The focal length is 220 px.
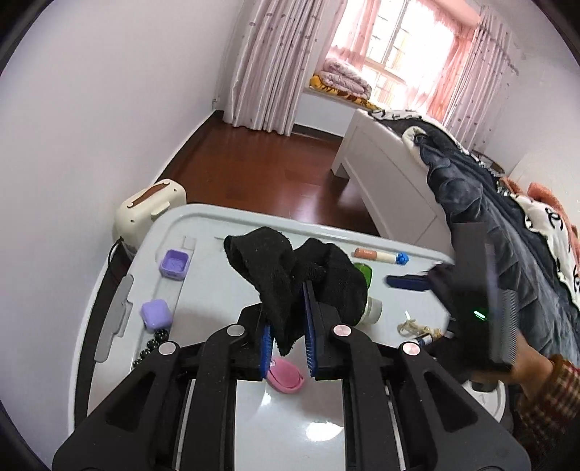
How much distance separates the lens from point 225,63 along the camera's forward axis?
1287mm

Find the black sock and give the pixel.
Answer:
[290,275]

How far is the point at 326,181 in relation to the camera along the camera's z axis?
1411mm

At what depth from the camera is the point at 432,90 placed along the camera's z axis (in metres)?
2.005

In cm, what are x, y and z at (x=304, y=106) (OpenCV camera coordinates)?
(11.3, -111.9, 170.9)

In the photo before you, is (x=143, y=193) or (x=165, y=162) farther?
(x=165, y=162)

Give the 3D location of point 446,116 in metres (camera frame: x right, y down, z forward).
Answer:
(1.651, -1.267, 1.683)

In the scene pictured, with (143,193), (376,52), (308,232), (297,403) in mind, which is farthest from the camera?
(376,52)

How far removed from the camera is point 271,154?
1.484 m

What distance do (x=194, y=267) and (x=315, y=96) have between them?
187.7 centimetres

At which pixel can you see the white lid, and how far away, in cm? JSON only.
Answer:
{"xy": [374, 311], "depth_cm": 26.2}

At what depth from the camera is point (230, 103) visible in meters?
1.511

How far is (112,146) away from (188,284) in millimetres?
477

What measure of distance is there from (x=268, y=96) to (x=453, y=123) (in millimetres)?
1896

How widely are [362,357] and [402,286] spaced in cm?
20.5

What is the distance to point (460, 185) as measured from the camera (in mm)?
504

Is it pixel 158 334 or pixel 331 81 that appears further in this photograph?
pixel 331 81

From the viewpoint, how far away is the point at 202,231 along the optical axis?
12.67 inches

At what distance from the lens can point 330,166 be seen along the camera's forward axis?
1.592m
